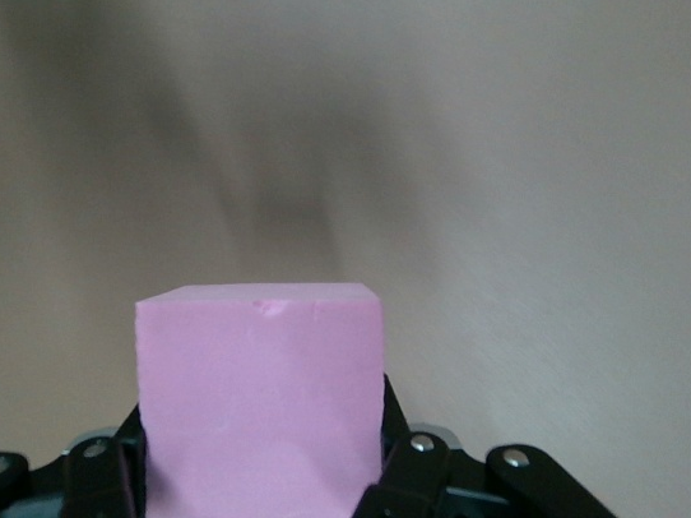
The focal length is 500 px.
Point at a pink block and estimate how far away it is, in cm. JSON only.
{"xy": [260, 377], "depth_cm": 11.6}
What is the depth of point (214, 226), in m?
0.323
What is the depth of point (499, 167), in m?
0.284
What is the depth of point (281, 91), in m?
0.310
